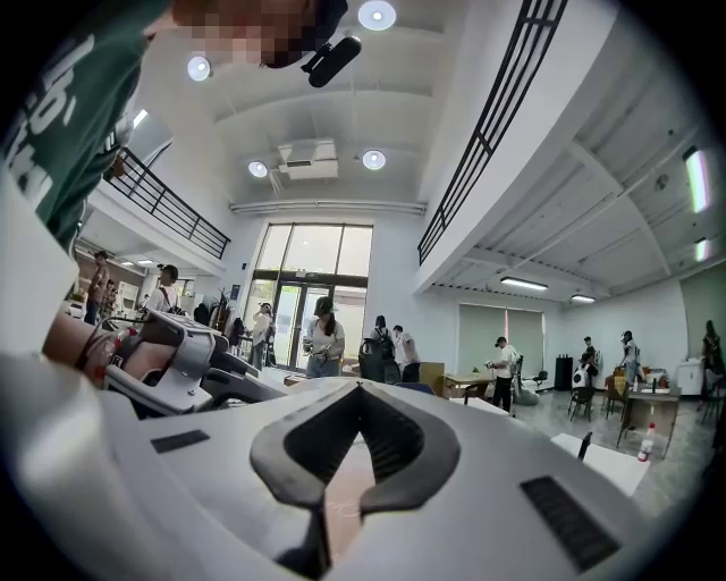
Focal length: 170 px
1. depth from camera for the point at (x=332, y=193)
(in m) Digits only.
4.46
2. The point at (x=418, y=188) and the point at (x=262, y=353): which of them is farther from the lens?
point at (x=418, y=188)
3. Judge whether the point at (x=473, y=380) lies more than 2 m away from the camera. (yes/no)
Yes.
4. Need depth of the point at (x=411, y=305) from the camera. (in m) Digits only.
3.97
